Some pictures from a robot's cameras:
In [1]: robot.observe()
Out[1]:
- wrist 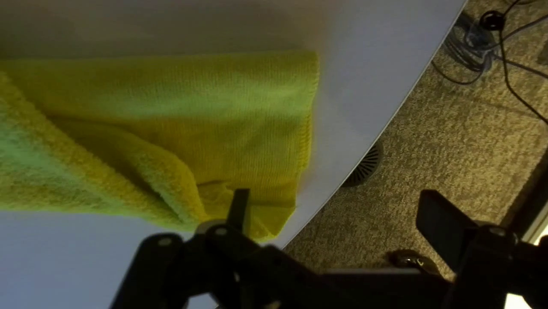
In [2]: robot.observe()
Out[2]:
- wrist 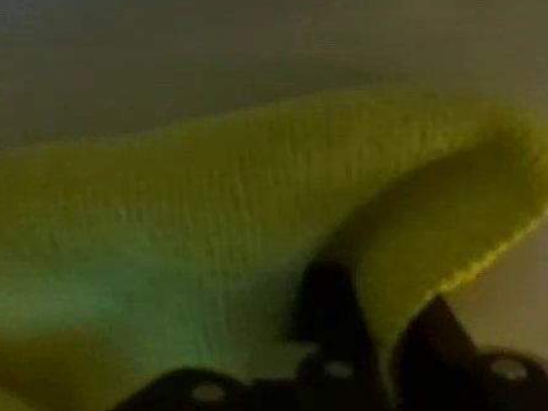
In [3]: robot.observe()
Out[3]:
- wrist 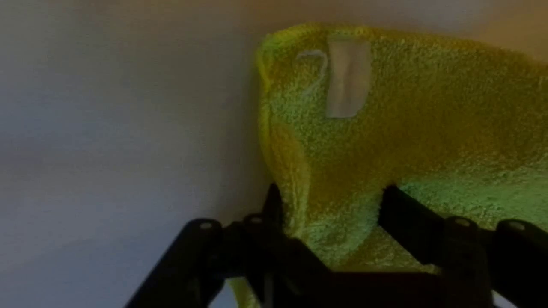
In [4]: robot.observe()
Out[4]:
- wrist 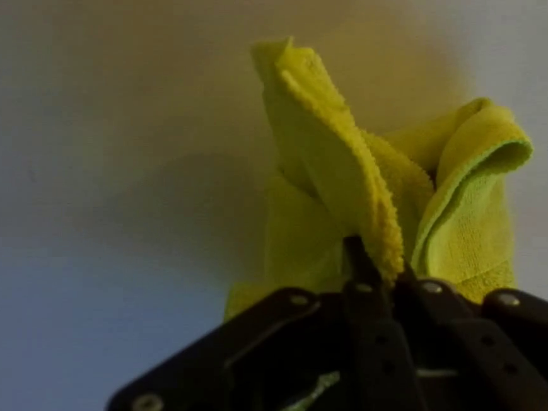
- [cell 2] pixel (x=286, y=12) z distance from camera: 16.4 cm.
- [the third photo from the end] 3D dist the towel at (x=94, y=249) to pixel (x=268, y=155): 3.6 cm.
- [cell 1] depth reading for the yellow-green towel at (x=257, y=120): 20.0 cm.
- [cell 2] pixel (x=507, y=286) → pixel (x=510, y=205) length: 2.5 cm.
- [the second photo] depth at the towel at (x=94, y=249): 16.1 cm.
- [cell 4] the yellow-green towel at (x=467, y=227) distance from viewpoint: 21.9 cm.
